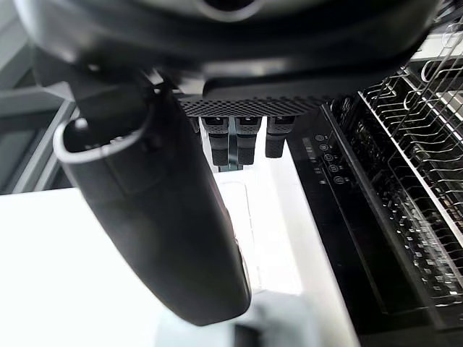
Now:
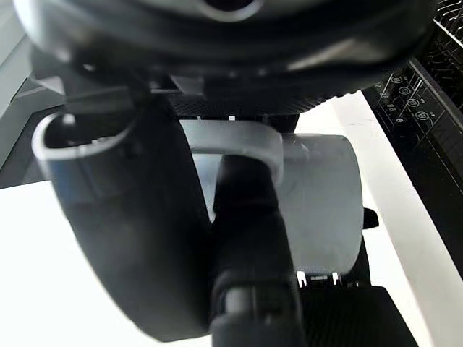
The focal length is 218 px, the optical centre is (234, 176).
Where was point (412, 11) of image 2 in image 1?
on the gripper
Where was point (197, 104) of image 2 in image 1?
on the gripper
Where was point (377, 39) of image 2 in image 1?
on the gripper
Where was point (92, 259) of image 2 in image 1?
on the gripper
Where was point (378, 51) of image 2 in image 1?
on the gripper
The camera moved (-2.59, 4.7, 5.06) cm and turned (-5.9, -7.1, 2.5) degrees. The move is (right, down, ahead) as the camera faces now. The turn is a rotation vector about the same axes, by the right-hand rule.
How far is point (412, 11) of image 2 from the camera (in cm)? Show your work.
In image 1: it moves with the camera, so can't triangulate
Depth ≈ 4.4 cm
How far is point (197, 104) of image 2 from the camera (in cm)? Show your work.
In image 1: it moves with the camera, so can't triangulate
Depth ≈ 6.7 cm
